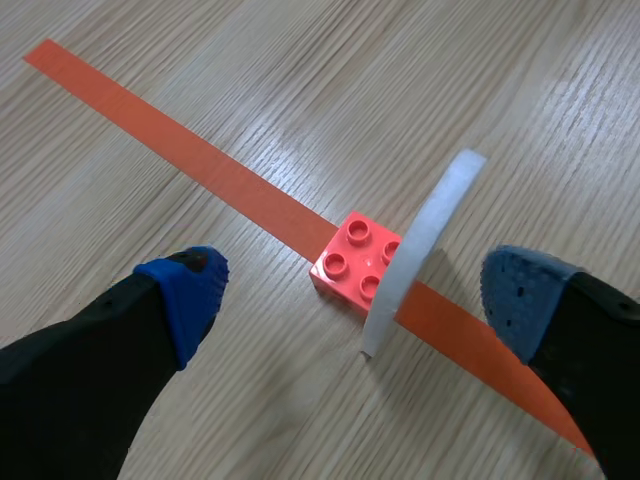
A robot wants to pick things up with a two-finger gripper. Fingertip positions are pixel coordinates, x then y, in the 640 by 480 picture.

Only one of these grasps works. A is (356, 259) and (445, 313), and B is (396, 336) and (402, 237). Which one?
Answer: A

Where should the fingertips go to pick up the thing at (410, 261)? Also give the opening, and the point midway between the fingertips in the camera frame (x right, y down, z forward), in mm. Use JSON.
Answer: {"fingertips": [[371, 237], [459, 288]], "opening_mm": 31, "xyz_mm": [28, 4, 122]}

